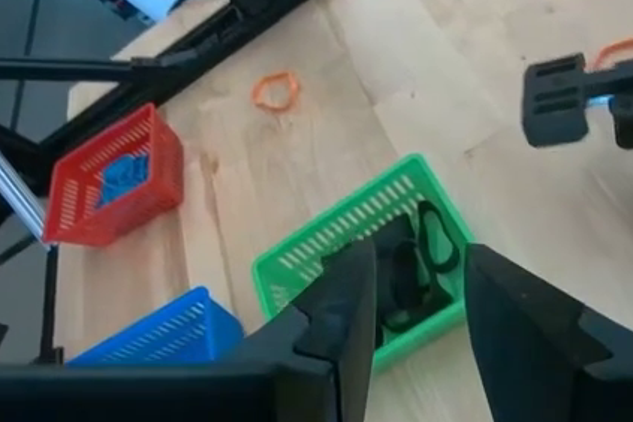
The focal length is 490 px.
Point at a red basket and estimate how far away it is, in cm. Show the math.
Position in the image: (87, 225)
Edges: (45, 225), (179, 144)
Size in pixels = √((179 − 45)² + (225 − 144)²) = 157 px
Actual size ≈ 16.3 cm
Depth = focal length × actual size / size in pixels = 490 × 16.3 / 157 = 50.9 cm
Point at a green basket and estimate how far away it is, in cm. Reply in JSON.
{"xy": [288, 267], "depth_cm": 37.2}
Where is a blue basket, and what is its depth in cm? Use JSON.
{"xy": [190, 331], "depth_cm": 40.6}
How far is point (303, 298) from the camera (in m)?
0.075
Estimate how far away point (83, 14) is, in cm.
293.7
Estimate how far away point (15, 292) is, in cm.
200.1
